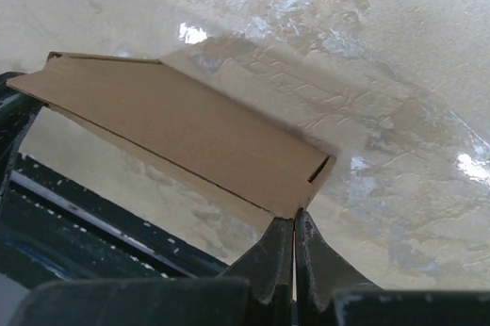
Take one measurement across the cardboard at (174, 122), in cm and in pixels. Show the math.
True size ≈ 13.6 cm
Endpoints: (51, 53), (310, 200)
Apparent size = √((310 - 51)² + (200 - 53)²) = 298 px
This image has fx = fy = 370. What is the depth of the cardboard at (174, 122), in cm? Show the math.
Distance from the camera = focal length · true size / apparent size = 370 · 13.6 / 298 = 16.9 cm
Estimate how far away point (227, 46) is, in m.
0.221
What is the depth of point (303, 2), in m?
0.199
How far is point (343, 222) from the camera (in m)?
0.243
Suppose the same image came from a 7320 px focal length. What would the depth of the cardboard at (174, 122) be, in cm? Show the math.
Distance from the camera = focal length · true size / apparent size = 7320 · 13.6 / 298 = 334.1 cm
